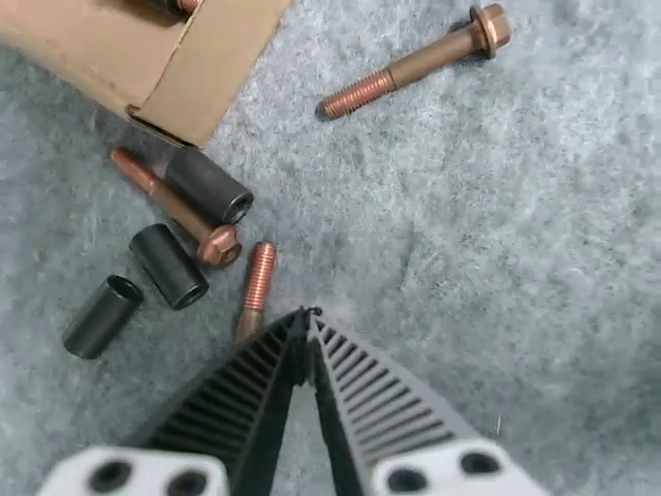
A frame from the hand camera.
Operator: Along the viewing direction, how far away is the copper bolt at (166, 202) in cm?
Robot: roughly 20.1 cm
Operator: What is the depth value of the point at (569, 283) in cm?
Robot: roughly 17.2 cm
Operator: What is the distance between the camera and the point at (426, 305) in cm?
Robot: roughly 18.2 cm
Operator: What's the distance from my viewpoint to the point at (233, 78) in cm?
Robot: roughly 19.6 cm
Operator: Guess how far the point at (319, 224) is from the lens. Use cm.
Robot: roughly 19.3 cm
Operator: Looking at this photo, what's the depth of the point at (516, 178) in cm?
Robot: roughly 17.7 cm
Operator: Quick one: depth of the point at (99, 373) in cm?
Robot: roughly 21.2 cm
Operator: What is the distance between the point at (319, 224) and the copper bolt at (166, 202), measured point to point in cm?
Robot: roughly 6.7 cm
